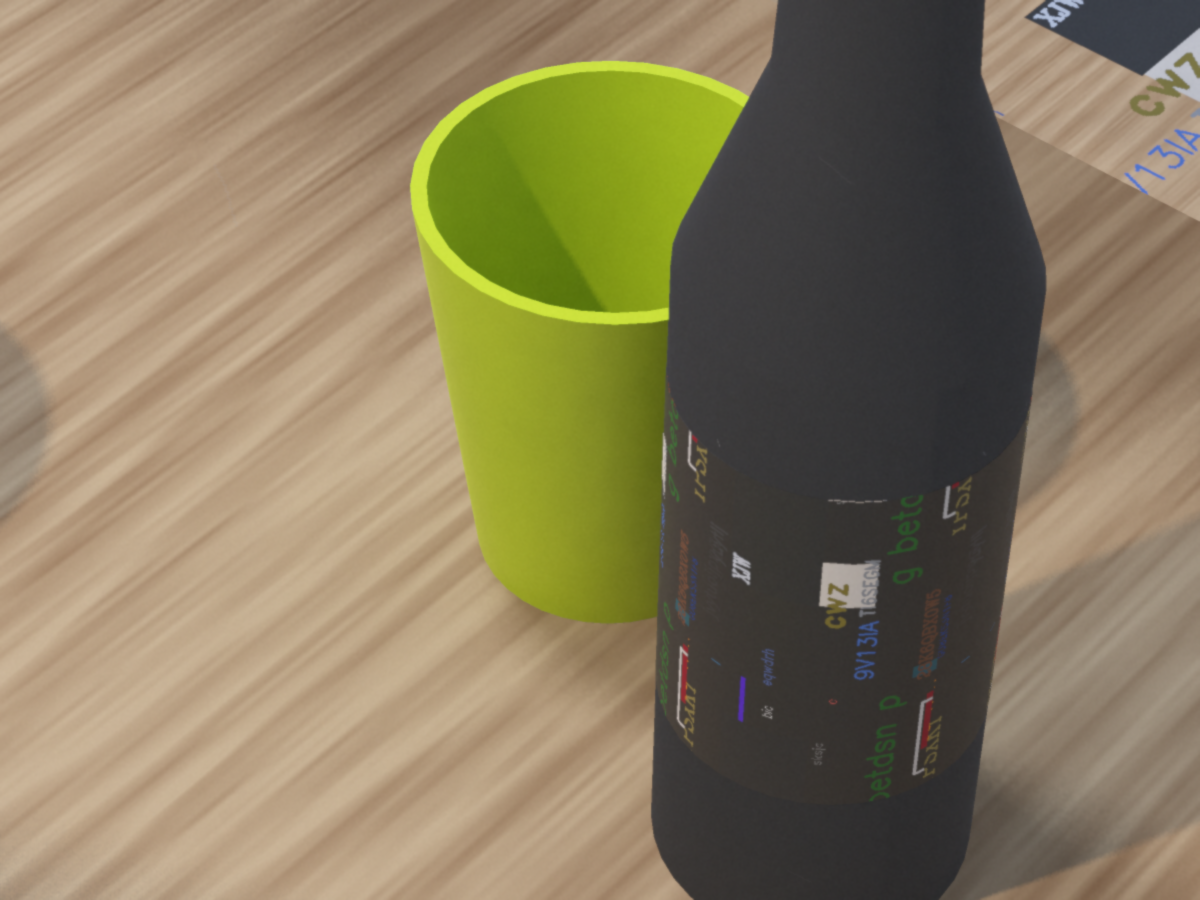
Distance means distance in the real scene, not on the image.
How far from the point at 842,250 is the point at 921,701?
0.10 meters

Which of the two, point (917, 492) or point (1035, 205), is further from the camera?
point (1035, 205)

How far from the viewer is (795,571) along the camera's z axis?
550 mm

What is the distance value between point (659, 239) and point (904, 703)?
13.7cm

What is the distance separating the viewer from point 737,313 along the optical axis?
0.52 metres

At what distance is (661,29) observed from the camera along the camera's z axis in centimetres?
81.0

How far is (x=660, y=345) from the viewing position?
1.994ft

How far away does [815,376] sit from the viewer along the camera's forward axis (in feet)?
1.71

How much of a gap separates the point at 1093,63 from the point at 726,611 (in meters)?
1.41

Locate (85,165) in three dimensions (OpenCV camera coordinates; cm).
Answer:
(-11.7, -6.5, 77.1)

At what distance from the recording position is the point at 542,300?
681 mm

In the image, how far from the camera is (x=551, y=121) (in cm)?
65.7

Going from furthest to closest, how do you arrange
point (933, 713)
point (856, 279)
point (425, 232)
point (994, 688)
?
point (994, 688) → point (425, 232) → point (933, 713) → point (856, 279)

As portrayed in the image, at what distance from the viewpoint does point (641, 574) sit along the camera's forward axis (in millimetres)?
662

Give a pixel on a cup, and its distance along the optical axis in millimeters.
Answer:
(556, 380), 616 millimeters

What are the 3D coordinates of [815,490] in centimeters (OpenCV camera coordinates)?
(3.4, 0.6, 53.7)

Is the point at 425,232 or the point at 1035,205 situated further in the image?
the point at 1035,205

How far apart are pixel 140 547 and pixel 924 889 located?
177 mm
